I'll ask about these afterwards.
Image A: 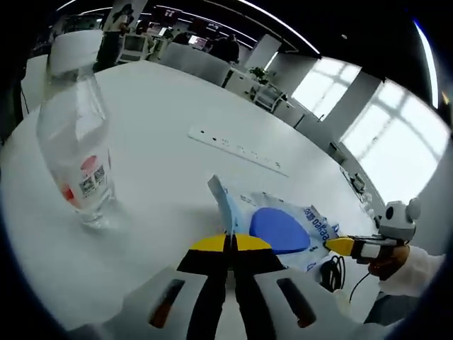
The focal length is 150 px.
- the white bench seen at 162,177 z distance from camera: 20 cm
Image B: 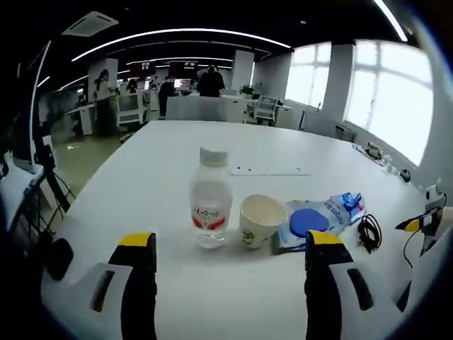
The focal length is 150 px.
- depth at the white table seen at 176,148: 53 cm
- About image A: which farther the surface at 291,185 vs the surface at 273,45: the surface at 273,45
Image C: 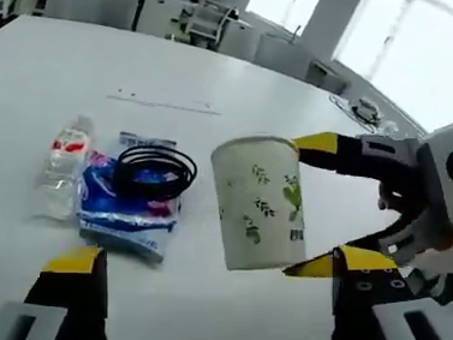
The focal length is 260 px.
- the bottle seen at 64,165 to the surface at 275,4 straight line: 423 cm
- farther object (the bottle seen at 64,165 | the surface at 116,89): the surface at 116,89
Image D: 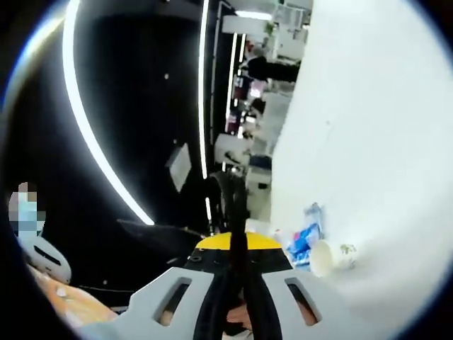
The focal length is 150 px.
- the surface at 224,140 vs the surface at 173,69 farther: the surface at 224,140
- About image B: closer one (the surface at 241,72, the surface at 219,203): the surface at 219,203
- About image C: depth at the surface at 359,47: 230 cm
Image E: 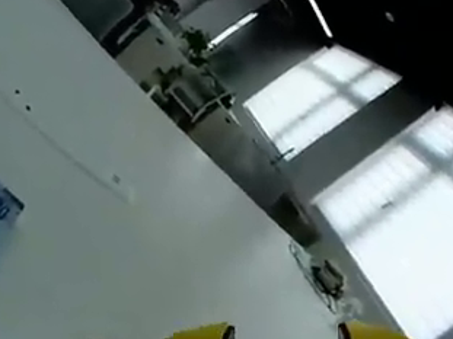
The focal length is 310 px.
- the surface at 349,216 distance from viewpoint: 258 cm
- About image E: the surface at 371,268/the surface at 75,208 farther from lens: the surface at 371,268
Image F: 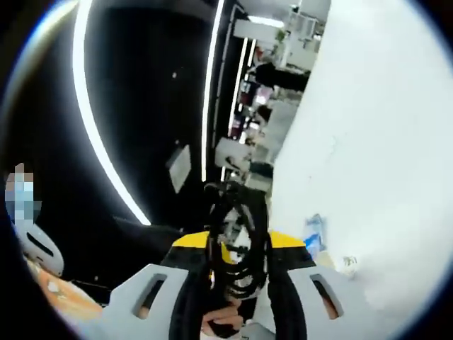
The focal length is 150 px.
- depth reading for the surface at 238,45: 428 cm
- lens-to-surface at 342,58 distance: 34 cm
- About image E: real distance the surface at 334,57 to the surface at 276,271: 411 cm
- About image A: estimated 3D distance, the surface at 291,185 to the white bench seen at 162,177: 32 cm
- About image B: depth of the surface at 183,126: 79 cm
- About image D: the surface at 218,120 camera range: 494 cm
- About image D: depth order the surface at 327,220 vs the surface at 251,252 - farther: the surface at 327,220
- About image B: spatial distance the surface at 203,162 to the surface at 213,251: 16 cm
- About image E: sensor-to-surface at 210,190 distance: 95 cm
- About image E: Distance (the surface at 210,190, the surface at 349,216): 202 cm
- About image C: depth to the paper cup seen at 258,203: 15 cm
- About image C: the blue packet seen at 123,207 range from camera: 30 cm
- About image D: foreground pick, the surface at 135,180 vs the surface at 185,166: the surface at 135,180
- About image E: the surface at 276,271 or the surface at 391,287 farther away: the surface at 391,287
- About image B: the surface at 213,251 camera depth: 22 cm
